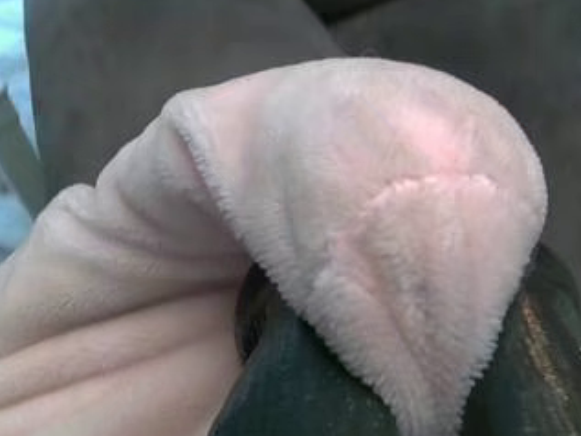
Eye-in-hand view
point column 165, row 301 range from camera: 11.3 centimeters
deeper of point column 154, row 13 and point column 391, row 239: point column 154, row 13
d(point column 277, row 184, point column 154, row 13): 55.9 centimeters
camera-to-point column 457, row 46 distance: 70.5 centimeters
point column 191, row 405 camera distance: 11.0 centimeters
